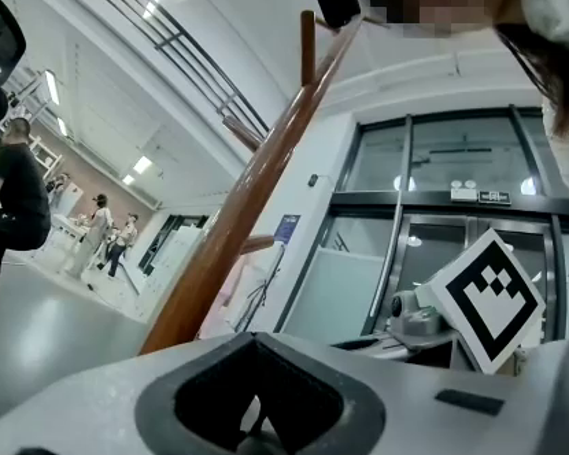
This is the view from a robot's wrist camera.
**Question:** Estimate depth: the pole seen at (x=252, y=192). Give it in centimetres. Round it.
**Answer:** 16

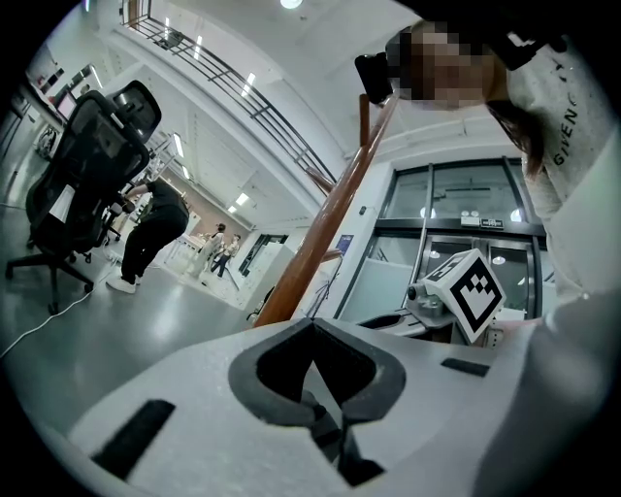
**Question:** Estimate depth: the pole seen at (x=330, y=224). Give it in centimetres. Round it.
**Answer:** 17

